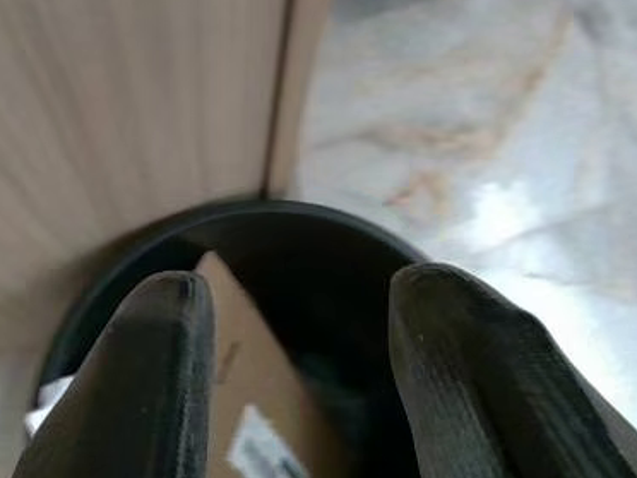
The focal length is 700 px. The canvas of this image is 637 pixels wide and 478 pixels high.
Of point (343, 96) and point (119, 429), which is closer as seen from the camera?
point (119, 429)

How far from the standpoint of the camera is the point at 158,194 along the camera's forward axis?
432 mm

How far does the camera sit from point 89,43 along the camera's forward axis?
10.54 inches

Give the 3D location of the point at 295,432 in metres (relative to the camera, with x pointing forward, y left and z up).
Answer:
(0.529, 0.018, -0.147)

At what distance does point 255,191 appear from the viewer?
19.75 inches

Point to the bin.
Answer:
(348, 295)

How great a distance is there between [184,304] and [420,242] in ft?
2.400

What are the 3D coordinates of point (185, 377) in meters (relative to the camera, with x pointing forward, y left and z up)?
(0.071, 0.014, -0.014)

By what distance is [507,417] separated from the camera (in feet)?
0.216

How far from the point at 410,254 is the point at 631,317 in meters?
0.446

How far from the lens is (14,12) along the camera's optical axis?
0.760ft

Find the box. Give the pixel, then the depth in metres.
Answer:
[254, 405], 0.491 metres

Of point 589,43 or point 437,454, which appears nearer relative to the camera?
point 437,454

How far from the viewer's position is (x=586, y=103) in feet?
2.932

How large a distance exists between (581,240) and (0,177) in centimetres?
68.3

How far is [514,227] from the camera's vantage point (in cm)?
82.7

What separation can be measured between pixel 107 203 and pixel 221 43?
0.476 ft

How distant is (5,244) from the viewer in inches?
15.78

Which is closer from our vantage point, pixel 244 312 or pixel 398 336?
pixel 398 336
